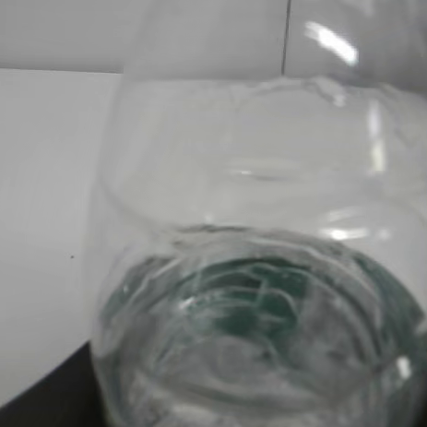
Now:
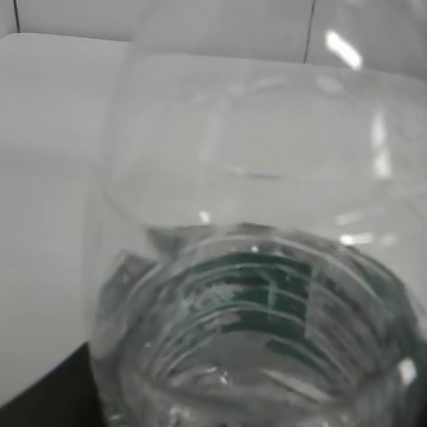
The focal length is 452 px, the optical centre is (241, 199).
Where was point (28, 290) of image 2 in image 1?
out of view
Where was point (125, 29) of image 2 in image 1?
[85, 58]
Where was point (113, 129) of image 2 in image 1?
[50, 177]
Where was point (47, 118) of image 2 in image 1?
out of view
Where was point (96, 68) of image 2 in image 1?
[47, 104]
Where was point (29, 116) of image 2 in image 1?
out of view
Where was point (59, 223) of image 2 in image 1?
out of view
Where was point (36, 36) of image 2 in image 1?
out of view
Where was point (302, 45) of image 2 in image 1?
[274, 65]
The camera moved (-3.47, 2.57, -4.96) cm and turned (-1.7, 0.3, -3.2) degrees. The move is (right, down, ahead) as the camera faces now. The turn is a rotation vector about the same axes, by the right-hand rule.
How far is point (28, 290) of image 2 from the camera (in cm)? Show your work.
Match in image 1: out of view, so can't triangulate
Depth by eye ~ 22.0 cm
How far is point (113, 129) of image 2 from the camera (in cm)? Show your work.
Match in image 1: (50, 177)
Lens distortion: small
Without the rotation = (50, 177) rotated by (1.7, -0.3, 3.2) degrees = (49, 153)
Parallax in x = 49 - 113 = -64 px
Pixels from centre = 49 - 241 = -192 px
Depth = (focal length * move right - pixels from centre * move ahead) / parallax = (452 * (-3.47) - (-192) * (-4.96)) / (-64) = (-1568.44 - 952.32) / (-64) = -2520.76 / (-64) = 39.4 cm
